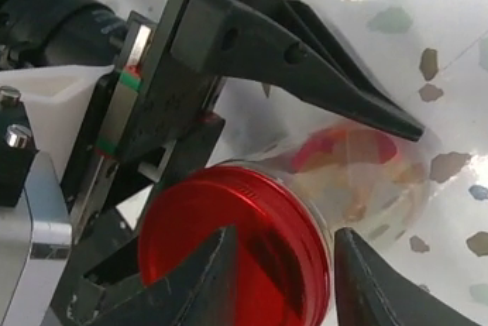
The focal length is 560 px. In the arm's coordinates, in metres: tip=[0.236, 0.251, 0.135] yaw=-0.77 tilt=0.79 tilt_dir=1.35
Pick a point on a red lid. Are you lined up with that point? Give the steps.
Red lid: pixel (282, 254)
Spot straight below the gripper: (357, 192)
Offset right in the picture ~ -0.001 m
Offset up in the picture ~ -0.005 m
Picture right, in the arm's axes = (cos(yaw), sin(yaw)) = (cos(-0.77), sin(-0.77)) = (0.718, -0.696)
Picture up, in the arm's axes = (-sin(yaw), cos(yaw)) = (0.696, 0.718)
Move = offset right * picture right + offset up * picture up = -0.001 * (0.718, -0.696) + (-0.005) * (0.696, 0.718) = (-0.004, -0.003) m
Goal = tip + move = (0.236, 0.251) + (-0.004, -0.003) = (0.232, 0.248) m
Length of the move = sqrt((-0.004)**2 + (-0.003)**2) = 0.005 m
Lined up (within 0.02 m)? 0.005 < 0.02, so yes
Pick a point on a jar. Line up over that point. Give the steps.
Jar: pixel (354, 177)
Spot straight below the gripper: (357, 192)
Offset right in the picture ~ -0.006 m
Offset up in the picture ~ 0.003 m
Picture right, in the arm's axes = (cos(yaw), sin(yaw)) = (cos(-0.77), sin(-0.77)) = (0.718, -0.696)
Picture up, in the arm's axes = (-sin(yaw), cos(yaw)) = (0.696, 0.718)
Move = offset right * picture right + offset up * picture up = -0.006 * (0.718, -0.696) + 0.003 * (0.696, 0.718) = (-0.002, 0.006) m
Goal = tip + move = (0.236, 0.251) + (-0.002, 0.006) = (0.234, 0.257) m
Length of the move = sqrt((-0.002)**2 + 0.006**2) = 0.006 m
Lined up before moving (within 0.02 m)? 0.006 < 0.02, so yes
